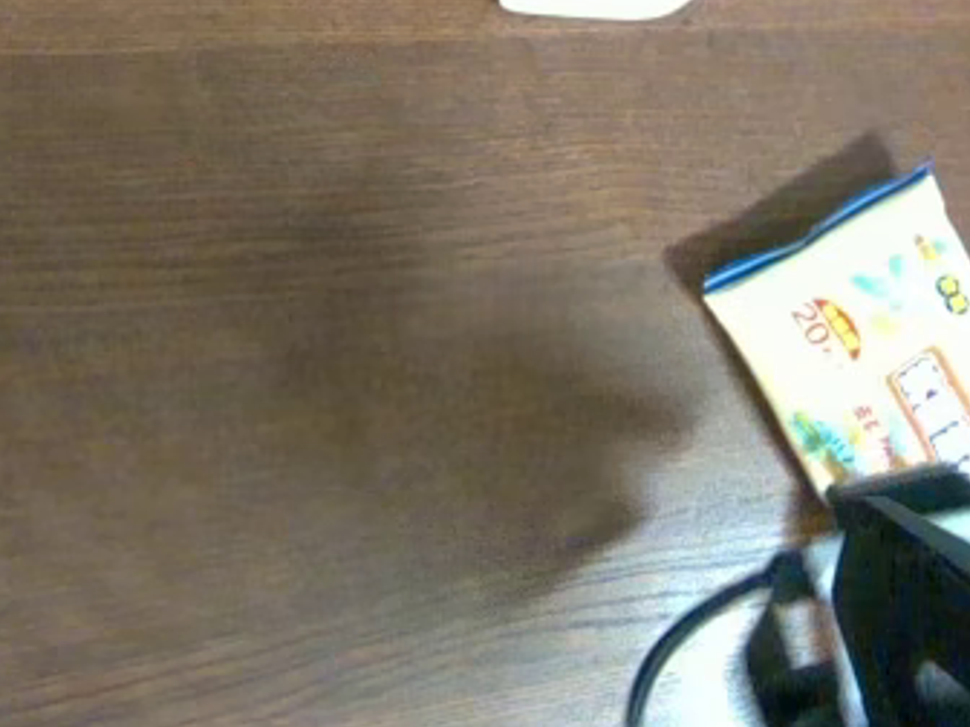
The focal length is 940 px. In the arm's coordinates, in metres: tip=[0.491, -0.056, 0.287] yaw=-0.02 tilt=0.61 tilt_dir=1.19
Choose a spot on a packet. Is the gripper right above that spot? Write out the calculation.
Packet: pixel (858, 315)
Spot straight below the gripper: (203, 388)
Offset right in the picture ≈ 0.300 m
Offset up in the picture ≈ 0.034 m
Picture right, in the arm's axes = (cos(yaw), sin(yaw)) = (cos(-0.02), sin(-0.02)) = (1.000, -0.020)
Picture up, in the arm's axes = (-sin(yaw), cos(yaw)) = (0.020, 1.000)
Move = offset right × picture right + offset up × picture up = 0.300 × (1.000, -0.020) + 0.034 × (0.020, 1.000) = (0.301, 0.028) m
Goal = tip + move = (0.491, -0.056) + (0.301, 0.028) = (0.792, -0.028) m
Distance to move = √(0.301² + 0.028²) = 0.302 m
Lined up (within 0.02 m)? 0.302 ≥ 0.02, so no
